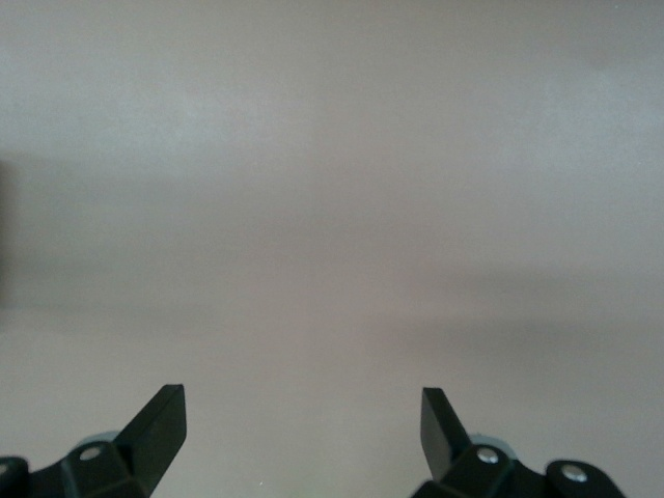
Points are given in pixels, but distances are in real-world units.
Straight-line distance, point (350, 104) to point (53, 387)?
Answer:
59.9 cm
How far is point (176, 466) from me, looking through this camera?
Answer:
61.2 cm
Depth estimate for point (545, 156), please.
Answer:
51.9 cm
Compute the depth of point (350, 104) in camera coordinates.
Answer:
51.6 cm
